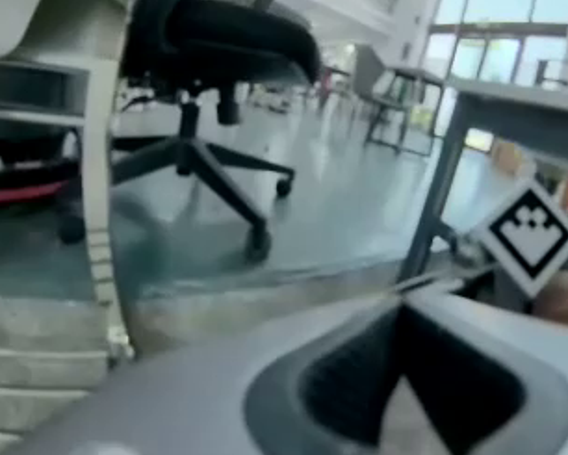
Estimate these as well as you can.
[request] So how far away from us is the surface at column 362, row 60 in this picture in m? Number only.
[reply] 1.80
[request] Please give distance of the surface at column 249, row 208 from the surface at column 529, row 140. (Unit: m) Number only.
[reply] 0.54
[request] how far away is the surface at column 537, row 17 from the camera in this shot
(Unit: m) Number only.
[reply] 2.41
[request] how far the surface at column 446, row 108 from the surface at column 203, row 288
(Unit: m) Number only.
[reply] 5.55
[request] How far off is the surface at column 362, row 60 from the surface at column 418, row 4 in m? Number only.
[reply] 4.93
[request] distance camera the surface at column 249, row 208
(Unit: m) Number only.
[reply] 0.57
